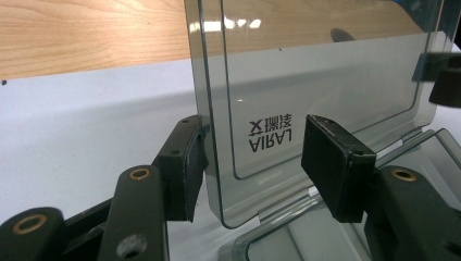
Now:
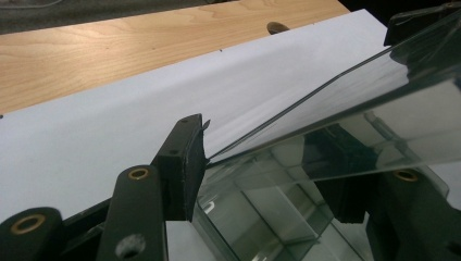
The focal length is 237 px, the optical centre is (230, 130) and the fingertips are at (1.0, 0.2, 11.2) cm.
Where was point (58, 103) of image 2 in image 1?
[77, 79]
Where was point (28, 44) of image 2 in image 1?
[62, 2]
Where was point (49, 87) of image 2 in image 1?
[73, 57]
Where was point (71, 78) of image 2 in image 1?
[100, 51]
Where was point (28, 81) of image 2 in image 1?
[51, 45]
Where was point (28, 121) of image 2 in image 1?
[36, 94]
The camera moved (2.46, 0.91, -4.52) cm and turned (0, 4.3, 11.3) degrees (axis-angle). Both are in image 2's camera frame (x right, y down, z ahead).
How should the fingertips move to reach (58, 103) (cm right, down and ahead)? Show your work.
In image 1: (77, 79)
Lens distortion: small
With the camera's turn undone = (77, 79) rotated by (0, -4.3, -11.3) degrees = (43, 111)
Parallax in x = 43 − 58 = -15 px
Pixels from centre = 43 − 230 = -187 px
Depth = (focal length × move right − pixels from centre × move ahead) ÷ parallax = (237 × 2.46 − (-187) × (-4.52)) ÷ (-15) = (583.02 − 845.24) ÷ (-15) = -262.22 ÷ (-15) = 17.5 cm
Right of the camera ≈ -12.9 cm
Down from the camera ≈ -2.0 cm
From the fingertips = (right, down, depth) − fingertips = (-12.9, -2.0, 17.5) − (1.0, 0.2, 11.2) = (-13.9, -2.2, 6.3) cm
Between the fingers? no
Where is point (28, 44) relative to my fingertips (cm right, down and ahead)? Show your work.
In image 1: (62, 2)
Lens distortion: small
With the camera's turn undone = (62, 2) rotated by (0, -4.3, -11.3) degrees = (10, 33)
Parallax in x = 10 − 28 = -18 px
Pixels from centre = 10 − 230 = -220 px
Depth = (focal length × move right − pixels from centre × move ahead) ÷ parallax = (237 × 2.46 − (-220) × (-4.52)) ÷ (-18) = (583.02 − 994.4) ÷ (-18) = -411.38 ÷ (-18) = 22.9 cm
Right of the camera ≈ -19.7 cm
Down from the camera ≈ -8.4 cm
From the fingertips = (right, down, depth) − fingertips = (-19.7, -8.4, 22.9) − (1.0, 0.2, 11.2) = (-20.7, -8.6, 11.7) cm
Between the fingers? no
